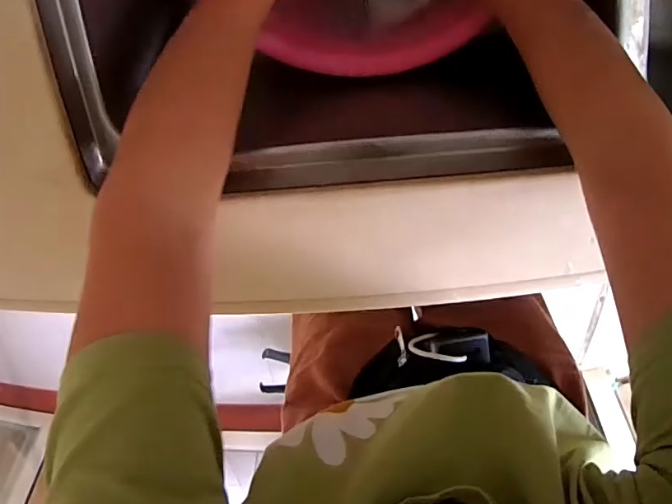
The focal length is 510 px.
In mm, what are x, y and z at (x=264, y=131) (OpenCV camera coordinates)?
(-58, -98, 399)

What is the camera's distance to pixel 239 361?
1.471 meters

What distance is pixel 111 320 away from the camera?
0.220 meters

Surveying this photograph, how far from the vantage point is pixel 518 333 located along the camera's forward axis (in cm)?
57.0

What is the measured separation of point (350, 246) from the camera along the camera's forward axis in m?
0.341

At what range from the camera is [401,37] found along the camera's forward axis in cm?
38.9

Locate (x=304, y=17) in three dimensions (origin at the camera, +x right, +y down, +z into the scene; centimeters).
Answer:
(-2.4, -19.2, 38.6)

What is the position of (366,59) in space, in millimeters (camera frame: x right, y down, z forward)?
(27, -155, 389)

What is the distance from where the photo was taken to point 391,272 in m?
0.352

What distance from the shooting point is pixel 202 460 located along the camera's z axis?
20.0 centimetres

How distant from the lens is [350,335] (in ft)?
1.901

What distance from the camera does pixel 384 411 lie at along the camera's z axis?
270 mm
